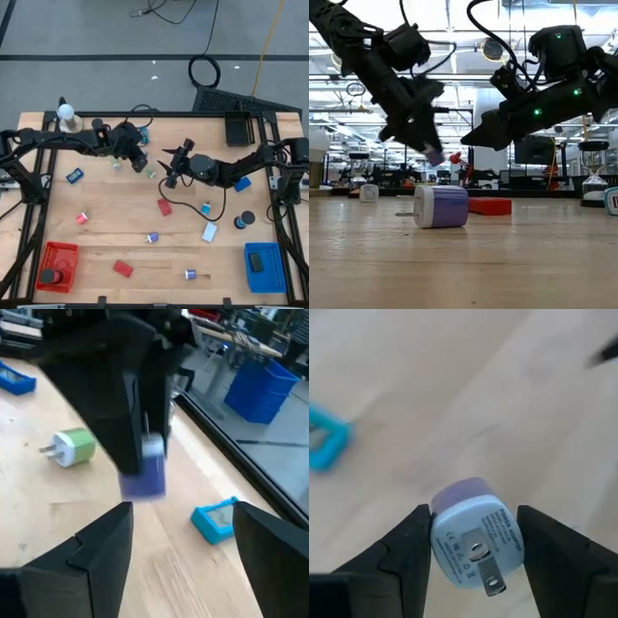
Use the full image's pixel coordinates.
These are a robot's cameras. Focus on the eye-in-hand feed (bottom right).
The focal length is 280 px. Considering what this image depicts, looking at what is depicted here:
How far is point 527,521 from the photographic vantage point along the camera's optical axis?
0.09 m

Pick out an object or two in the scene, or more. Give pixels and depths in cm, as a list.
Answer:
- plug (470, 545): 9.1 cm

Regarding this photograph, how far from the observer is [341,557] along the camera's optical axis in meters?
0.17

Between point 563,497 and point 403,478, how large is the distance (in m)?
0.12

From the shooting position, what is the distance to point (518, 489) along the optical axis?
0.21 metres

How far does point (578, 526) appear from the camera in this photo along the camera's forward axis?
0.21 meters

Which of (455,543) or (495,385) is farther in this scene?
(495,385)

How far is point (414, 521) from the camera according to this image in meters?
0.09

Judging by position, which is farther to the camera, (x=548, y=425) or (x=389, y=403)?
(x=548, y=425)

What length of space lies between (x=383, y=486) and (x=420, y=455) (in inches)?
1.37

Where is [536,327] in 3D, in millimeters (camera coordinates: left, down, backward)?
(-68, -128, -267)

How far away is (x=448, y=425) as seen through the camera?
214 millimetres

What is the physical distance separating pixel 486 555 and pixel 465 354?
7.56 inches

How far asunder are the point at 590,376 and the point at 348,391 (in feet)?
0.69

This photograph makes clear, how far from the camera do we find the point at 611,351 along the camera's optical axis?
0.11m

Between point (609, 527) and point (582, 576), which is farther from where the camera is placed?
point (609, 527)

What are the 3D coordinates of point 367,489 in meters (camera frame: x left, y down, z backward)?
(0.065, 0.018, -0.184)

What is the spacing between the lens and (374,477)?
187mm
